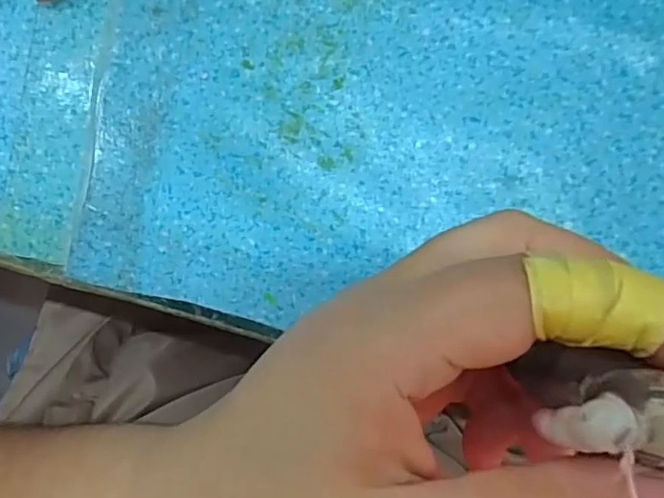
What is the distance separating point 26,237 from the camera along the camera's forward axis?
0.708ft

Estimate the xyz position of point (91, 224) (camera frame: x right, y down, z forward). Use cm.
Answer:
(-9.5, -1.0, 21.6)

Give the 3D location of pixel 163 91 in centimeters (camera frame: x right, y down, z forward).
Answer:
(-6.7, -6.3, 21.8)

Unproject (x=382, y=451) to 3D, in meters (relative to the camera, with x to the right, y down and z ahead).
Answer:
(0.009, 0.041, 0.126)

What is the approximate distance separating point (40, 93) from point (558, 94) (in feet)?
0.651

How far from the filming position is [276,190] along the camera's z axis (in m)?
0.220

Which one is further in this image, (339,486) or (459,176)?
(459,176)

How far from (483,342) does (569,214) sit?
12.0 cm

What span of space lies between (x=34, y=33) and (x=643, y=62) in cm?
23.1

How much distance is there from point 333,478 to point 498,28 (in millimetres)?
174

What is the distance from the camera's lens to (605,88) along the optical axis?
0.742 feet

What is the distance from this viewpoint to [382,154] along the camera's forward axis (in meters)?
0.223

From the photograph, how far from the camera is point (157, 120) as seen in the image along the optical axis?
21.8 cm

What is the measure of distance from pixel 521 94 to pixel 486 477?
146 millimetres

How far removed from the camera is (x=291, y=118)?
0.724 ft

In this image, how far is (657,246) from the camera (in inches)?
8.92

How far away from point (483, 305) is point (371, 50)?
0.134 metres

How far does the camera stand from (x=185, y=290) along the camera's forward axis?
0.717 ft

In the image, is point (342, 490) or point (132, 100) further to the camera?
point (132, 100)

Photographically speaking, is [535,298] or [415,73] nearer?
[535,298]

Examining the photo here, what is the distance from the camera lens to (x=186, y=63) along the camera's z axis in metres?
0.219
